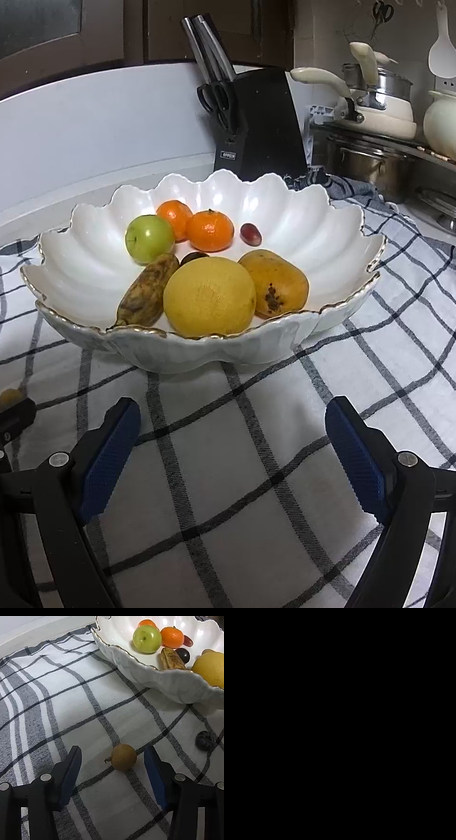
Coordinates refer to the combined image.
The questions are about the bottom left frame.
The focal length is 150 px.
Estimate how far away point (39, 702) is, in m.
0.183
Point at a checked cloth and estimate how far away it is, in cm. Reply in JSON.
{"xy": [71, 697], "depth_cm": 18.6}
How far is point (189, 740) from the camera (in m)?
0.139
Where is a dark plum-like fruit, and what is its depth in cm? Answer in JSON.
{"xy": [204, 739], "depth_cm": 12.5}
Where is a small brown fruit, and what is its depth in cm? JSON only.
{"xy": [123, 757], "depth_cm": 11.5}
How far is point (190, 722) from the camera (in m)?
0.153
